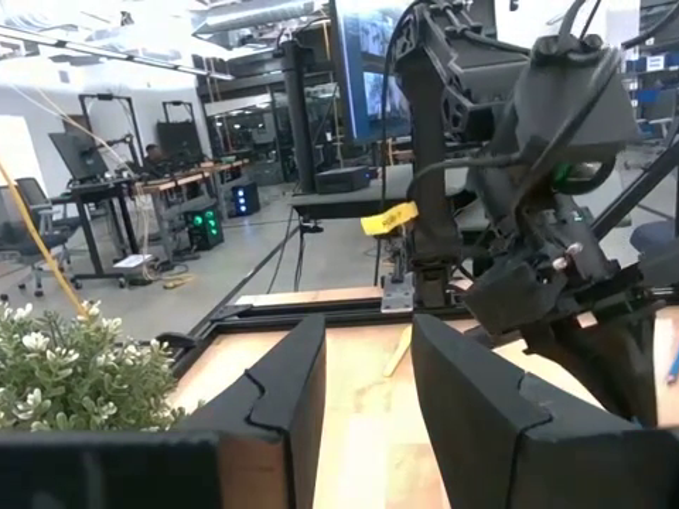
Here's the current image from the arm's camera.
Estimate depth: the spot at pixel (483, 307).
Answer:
Looks like 289 mm.
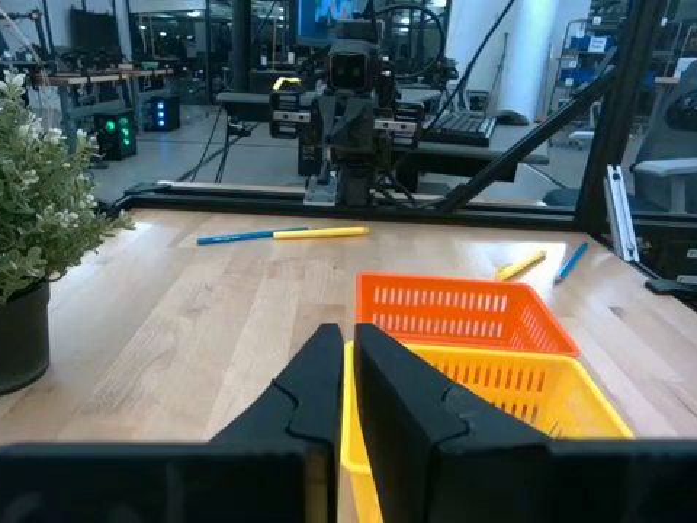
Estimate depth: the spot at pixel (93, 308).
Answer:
Looks like 445 mm.
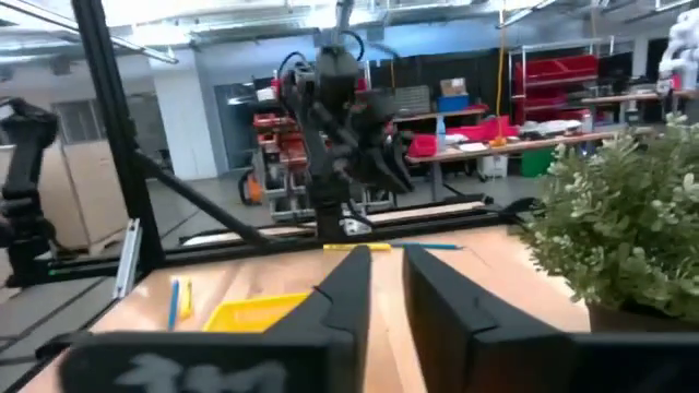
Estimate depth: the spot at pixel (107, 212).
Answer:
Looks like 3567 mm.
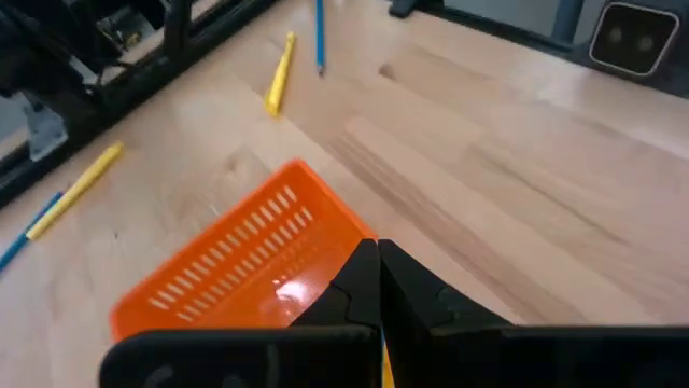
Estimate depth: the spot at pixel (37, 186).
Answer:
Looks like 435 mm.
